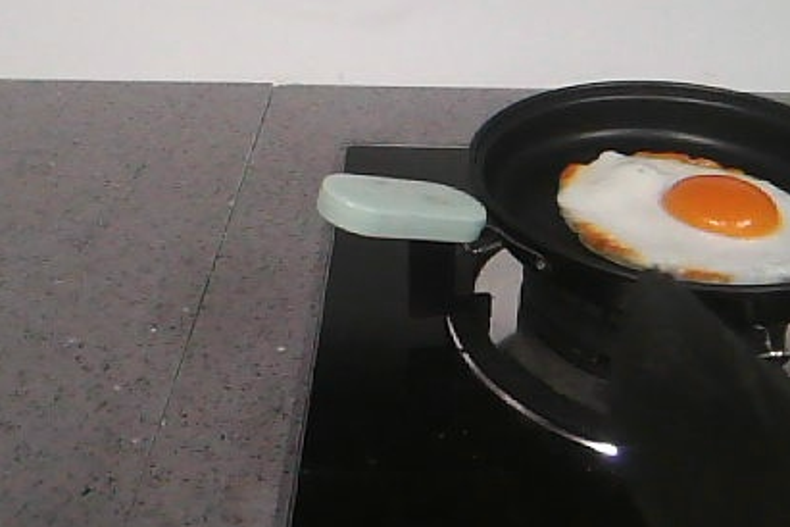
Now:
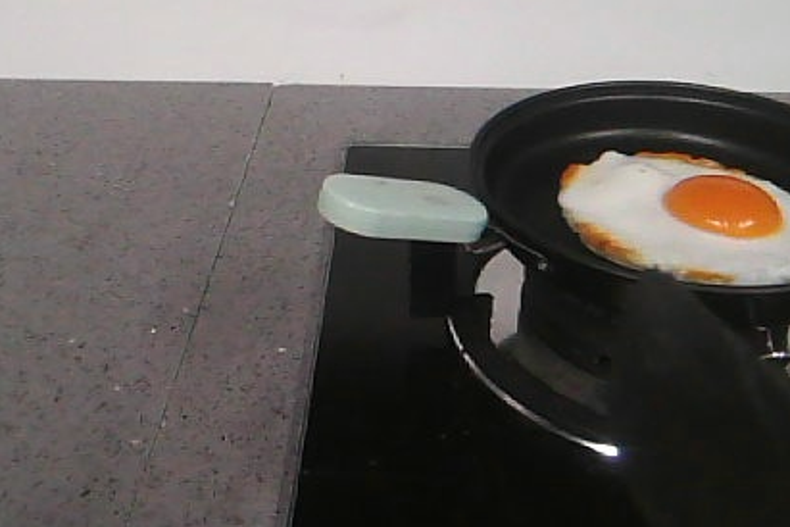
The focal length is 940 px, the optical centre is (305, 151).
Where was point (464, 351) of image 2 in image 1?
[463, 350]
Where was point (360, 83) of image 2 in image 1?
[359, 84]
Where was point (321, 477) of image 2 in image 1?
[321, 476]
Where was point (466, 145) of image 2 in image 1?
[464, 145]
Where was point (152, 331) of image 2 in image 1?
[152, 331]
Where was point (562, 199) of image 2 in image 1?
[561, 198]
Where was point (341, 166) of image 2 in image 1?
[340, 166]
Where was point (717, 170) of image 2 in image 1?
[716, 170]
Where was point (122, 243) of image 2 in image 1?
[122, 243]
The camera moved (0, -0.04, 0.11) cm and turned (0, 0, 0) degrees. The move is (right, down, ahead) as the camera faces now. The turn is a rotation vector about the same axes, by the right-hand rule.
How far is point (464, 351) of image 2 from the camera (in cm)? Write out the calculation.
In image 1: (463, 350)
Lens distortion: small
Without the rotation = (463, 350) rotated by (0, 0, 0) degrees = (463, 350)
Shift in x = 463 − 464 = -1 px, too small to triangulate
Estimated depth ≈ 41.2 cm
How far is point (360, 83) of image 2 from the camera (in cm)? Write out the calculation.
In image 1: (359, 84)
Lens distortion: small
Without the rotation = (359, 84) rotated by (0, 0, 0) degrees = (359, 84)
Shift in x = 359 − 360 = -1 px, too small to triangulate
Estimated depth ≈ 69.6 cm
